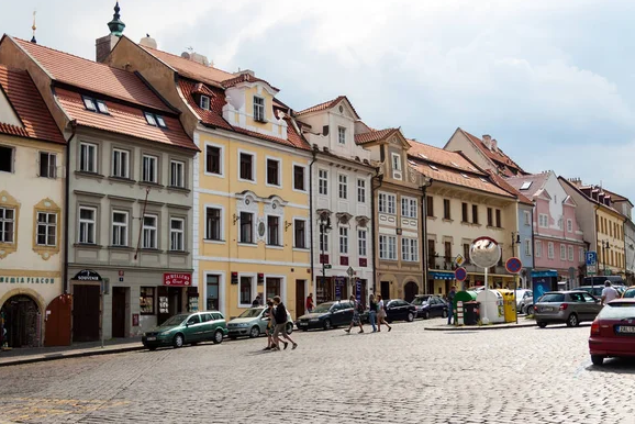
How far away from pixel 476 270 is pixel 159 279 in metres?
29.9

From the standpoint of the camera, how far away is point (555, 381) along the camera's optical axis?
47.6 ft

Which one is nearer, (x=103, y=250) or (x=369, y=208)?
(x=103, y=250)

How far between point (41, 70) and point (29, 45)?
2.90 meters

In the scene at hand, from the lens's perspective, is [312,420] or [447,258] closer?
[312,420]

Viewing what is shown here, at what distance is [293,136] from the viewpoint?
151ft

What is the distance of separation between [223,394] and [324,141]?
34376 millimetres

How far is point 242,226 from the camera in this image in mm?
41484

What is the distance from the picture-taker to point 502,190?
214 ft

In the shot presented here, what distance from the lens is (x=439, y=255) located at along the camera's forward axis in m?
56.5

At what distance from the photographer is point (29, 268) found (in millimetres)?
31296

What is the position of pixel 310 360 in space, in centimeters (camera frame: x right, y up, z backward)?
(-18, -376, -2049)

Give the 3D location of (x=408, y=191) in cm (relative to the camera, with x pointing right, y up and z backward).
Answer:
(601, 135, -5381)

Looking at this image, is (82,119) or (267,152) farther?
(267,152)

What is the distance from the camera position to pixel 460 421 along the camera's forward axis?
1045 centimetres

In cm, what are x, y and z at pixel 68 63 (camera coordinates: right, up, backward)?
(-1158, 693, -3771)

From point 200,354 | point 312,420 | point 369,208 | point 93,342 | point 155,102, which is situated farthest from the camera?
point 369,208

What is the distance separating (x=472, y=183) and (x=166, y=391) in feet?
161

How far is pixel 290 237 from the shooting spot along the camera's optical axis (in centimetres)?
4421

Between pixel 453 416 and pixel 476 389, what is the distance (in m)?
2.92

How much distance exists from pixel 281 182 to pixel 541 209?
3410cm

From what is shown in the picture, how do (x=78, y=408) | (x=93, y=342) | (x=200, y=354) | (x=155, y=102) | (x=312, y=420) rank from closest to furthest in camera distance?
(x=312, y=420)
(x=78, y=408)
(x=200, y=354)
(x=93, y=342)
(x=155, y=102)

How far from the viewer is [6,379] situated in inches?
777
